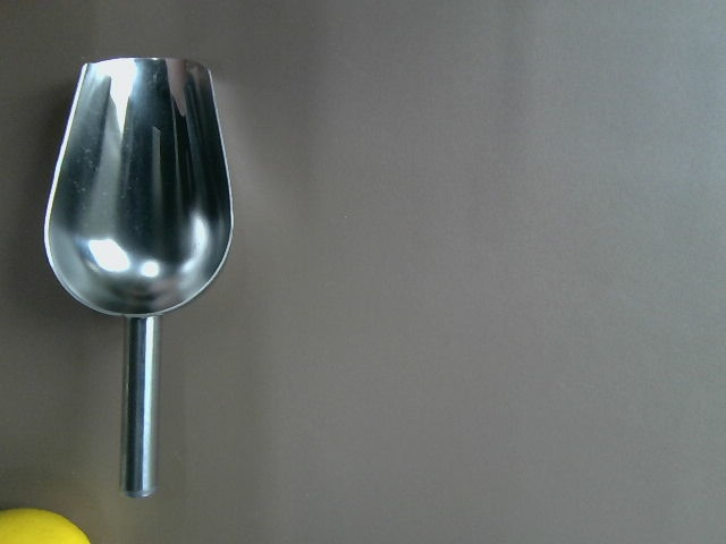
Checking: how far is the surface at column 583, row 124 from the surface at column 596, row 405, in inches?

Estimated: 7 inches.

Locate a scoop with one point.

column 137, row 192

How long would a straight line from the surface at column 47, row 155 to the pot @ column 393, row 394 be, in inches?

This photo doesn't show any pot.

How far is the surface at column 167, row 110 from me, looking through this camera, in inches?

Somewhere near 11 inches.

